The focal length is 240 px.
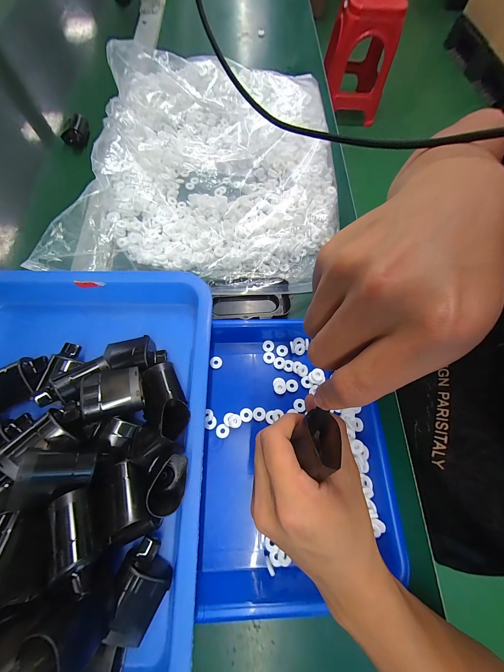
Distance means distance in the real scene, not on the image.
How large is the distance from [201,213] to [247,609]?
1.362ft

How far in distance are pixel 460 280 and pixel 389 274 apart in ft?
0.074

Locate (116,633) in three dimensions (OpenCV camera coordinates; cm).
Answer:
(-9.0, 19.6, 15.5)

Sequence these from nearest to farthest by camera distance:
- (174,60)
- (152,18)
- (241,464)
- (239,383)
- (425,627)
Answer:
(425,627), (241,464), (239,383), (174,60), (152,18)

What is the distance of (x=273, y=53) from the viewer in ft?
1.904

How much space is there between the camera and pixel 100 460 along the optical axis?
0.579ft

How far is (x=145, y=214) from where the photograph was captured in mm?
328

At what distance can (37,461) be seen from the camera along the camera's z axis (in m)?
0.155

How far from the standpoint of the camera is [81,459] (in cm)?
16.8

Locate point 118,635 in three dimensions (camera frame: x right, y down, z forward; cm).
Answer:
(-8.8, 19.8, 15.6)

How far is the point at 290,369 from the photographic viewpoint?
0.266m

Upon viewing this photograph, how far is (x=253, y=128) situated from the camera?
1.168ft

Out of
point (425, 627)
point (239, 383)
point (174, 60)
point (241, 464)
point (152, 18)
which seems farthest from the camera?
point (152, 18)

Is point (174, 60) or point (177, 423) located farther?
point (174, 60)

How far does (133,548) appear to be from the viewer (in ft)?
0.582

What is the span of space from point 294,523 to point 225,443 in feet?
0.405

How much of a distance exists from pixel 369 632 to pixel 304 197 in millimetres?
411

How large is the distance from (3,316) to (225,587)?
341 mm

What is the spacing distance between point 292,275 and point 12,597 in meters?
0.347

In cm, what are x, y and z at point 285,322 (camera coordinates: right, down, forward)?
(3.7, -1.5, 26.3)

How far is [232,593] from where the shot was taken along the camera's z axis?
7.51 inches

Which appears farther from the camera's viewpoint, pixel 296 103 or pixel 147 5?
pixel 147 5

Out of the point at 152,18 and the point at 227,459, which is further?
the point at 152,18
